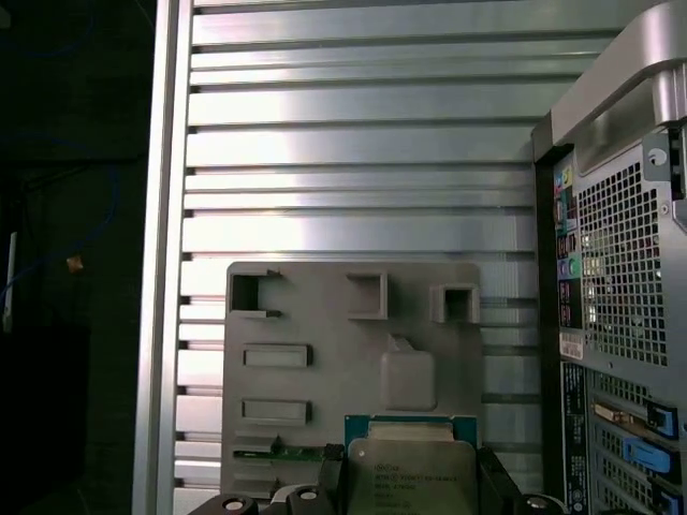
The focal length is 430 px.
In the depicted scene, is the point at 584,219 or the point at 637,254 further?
the point at 584,219

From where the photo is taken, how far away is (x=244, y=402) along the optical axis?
350 millimetres

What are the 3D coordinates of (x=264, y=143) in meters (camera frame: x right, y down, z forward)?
(-0.071, -0.109, 0.385)

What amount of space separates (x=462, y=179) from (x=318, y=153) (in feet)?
0.417

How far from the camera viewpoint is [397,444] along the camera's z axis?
14.6 centimetres

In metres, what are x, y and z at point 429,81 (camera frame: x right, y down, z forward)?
(0.077, -0.161, 0.373)

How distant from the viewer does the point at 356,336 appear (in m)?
0.355

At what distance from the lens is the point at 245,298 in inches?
13.70

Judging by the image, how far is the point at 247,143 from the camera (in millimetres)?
387

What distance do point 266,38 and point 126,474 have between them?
125.2cm

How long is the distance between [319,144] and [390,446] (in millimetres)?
290

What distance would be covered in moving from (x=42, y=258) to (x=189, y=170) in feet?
3.616

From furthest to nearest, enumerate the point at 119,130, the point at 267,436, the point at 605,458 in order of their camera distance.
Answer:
the point at 119,130 > the point at 267,436 > the point at 605,458

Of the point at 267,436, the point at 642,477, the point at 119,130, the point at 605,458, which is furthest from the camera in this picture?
the point at 119,130

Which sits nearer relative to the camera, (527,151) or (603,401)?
(603,401)

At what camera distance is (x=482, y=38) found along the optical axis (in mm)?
372

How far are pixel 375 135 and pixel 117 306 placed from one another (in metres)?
1.093

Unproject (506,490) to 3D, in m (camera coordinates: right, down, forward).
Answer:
(0.046, 0.064, 0.119)

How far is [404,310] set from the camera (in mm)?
356

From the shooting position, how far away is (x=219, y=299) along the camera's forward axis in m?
0.378

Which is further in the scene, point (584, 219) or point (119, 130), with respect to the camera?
point (119, 130)

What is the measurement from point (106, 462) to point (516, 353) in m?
1.256

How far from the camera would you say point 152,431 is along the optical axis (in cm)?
36.8
